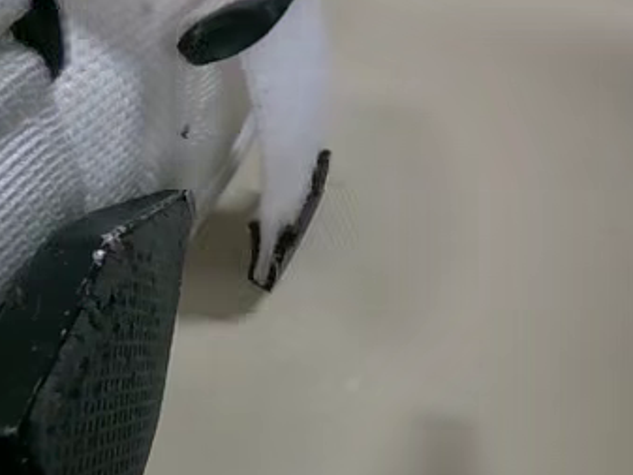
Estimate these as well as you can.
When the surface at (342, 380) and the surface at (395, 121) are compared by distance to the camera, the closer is the surface at (342, 380).
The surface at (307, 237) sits 13.5 cm from the camera.
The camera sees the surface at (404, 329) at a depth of 13.2 cm.
